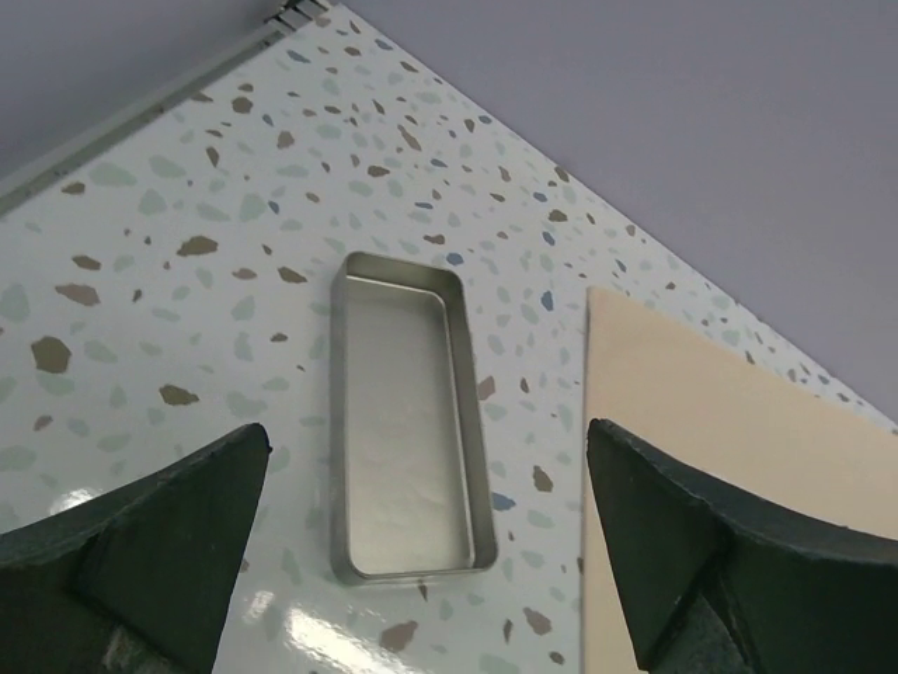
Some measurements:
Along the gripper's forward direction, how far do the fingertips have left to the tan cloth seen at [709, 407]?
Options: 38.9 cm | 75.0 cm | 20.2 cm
20.2 cm
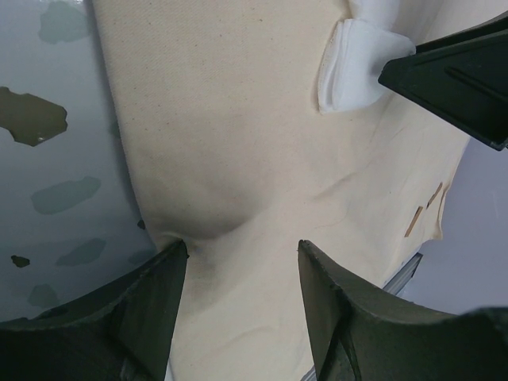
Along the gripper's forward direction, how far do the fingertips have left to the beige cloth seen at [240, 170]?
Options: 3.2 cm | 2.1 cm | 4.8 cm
3.2 cm
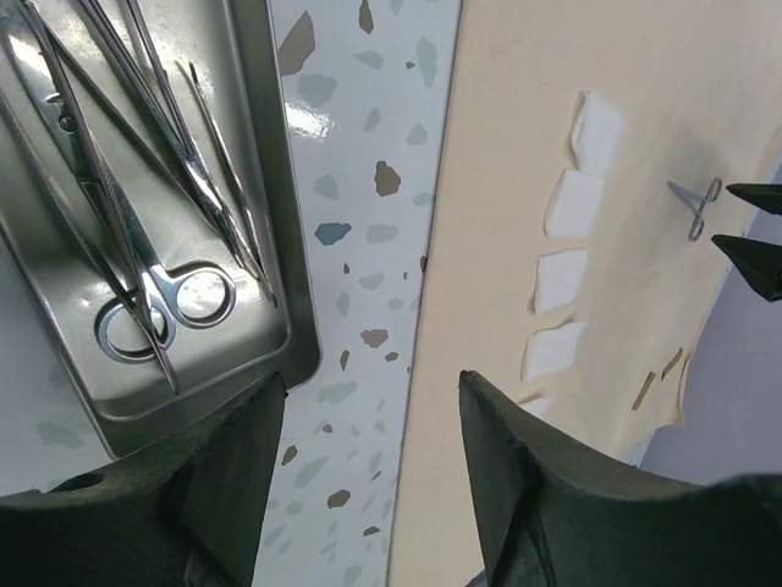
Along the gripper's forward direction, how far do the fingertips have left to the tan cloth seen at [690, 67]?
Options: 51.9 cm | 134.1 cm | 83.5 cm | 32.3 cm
32.3 cm
